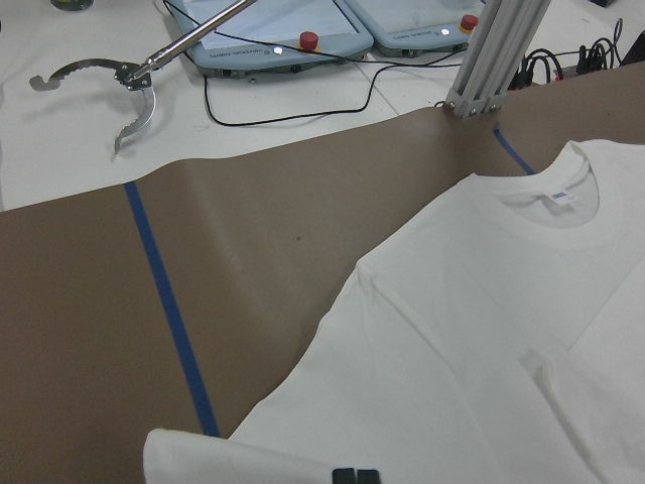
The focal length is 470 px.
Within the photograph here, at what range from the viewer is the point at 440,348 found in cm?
36.9

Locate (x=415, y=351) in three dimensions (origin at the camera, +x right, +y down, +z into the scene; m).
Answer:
(0.072, 0.083, 0.365)

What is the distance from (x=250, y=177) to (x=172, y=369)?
0.652 ft

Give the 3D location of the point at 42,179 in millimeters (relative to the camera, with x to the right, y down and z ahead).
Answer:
(-331, -77, 553)

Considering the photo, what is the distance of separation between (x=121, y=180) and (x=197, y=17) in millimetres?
326

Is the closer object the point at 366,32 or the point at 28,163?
the point at 28,163

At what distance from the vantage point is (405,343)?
36.8cm

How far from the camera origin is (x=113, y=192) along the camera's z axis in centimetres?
42.2

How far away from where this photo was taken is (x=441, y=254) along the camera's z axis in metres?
0.43

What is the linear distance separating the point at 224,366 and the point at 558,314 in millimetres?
283

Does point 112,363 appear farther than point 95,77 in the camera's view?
No

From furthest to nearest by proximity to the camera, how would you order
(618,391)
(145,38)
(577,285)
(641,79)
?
(145,38)
(641,79)
(577,285)
(618,391)

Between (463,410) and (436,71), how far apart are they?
0.64 meters

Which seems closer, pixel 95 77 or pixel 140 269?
pixel 140 269

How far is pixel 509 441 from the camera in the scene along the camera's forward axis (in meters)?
0.33

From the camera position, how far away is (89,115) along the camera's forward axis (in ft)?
2.06

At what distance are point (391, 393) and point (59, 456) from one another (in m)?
0.22

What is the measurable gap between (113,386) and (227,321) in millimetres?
89

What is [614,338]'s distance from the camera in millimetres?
395

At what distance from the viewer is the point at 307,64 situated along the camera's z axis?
0.74 metres

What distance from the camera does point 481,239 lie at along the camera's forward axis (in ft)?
1.46

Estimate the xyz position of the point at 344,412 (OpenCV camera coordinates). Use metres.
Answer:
(0.015, 0.118, 0.330)

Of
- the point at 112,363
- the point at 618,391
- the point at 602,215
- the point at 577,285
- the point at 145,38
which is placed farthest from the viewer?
the point at 145,38
